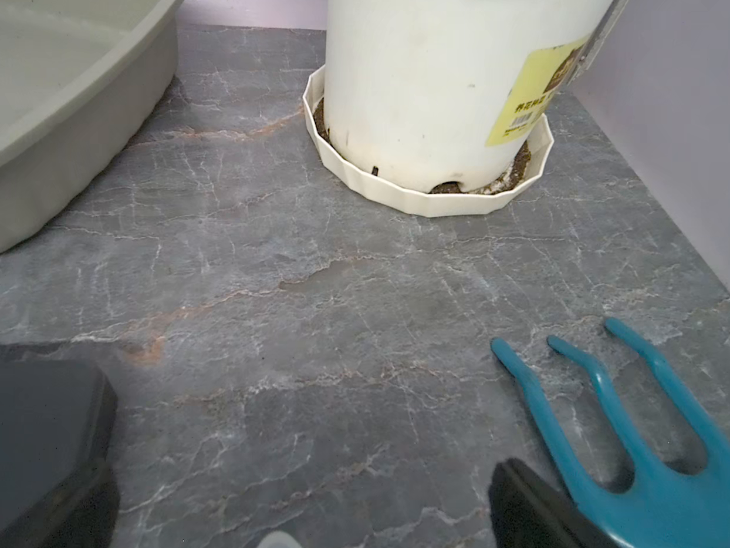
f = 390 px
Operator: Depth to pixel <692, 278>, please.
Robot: 25.3 cm
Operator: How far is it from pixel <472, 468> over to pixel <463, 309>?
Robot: 6.9 cm
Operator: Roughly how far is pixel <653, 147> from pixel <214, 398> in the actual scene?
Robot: 39.2 cm
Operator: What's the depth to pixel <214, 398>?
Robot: 15.8 cm
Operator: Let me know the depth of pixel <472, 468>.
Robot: 16.7 cm
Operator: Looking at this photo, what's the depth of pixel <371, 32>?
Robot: 18.6 cm
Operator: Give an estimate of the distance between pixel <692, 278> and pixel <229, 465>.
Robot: 26.2 cm
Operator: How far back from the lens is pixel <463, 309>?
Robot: 20.9 cm
